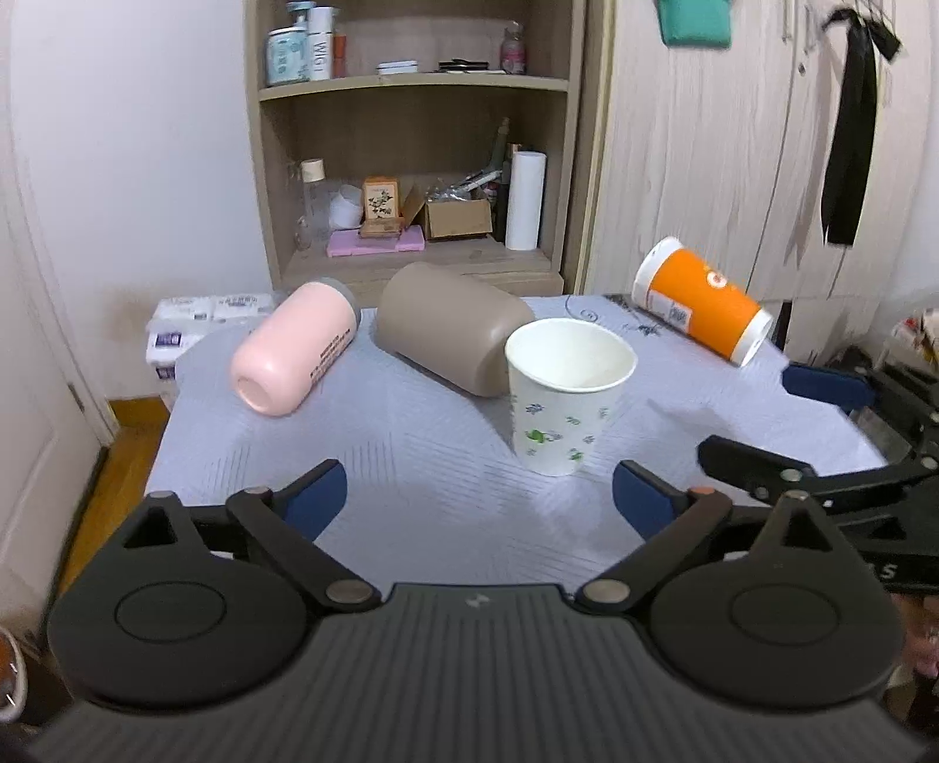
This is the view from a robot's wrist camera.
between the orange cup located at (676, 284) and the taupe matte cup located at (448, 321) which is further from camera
The orange cup
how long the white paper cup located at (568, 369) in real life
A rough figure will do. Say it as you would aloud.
Nine centimetres
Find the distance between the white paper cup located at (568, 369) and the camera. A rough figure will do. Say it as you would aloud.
Twenty-seven centimetres
